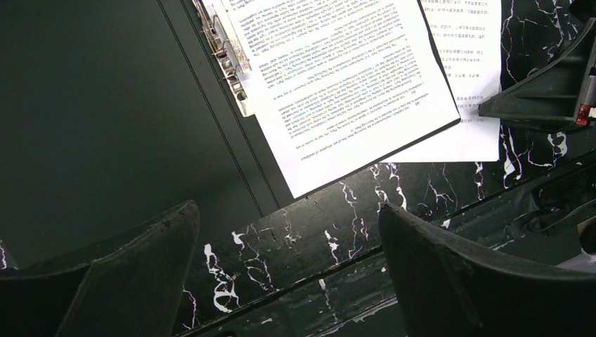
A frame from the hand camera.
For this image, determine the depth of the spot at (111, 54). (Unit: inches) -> About 11.2 in from the camera.
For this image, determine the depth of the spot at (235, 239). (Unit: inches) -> About 12.9 in from the camera.
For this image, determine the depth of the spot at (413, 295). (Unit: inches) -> About 4.2 in from the camera.
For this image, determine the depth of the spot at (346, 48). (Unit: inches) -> About 12.6 in from the camera.
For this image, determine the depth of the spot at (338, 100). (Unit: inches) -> About 12.8 in from the camera.
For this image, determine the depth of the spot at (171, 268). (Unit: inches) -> About 4.6 in from the camera.
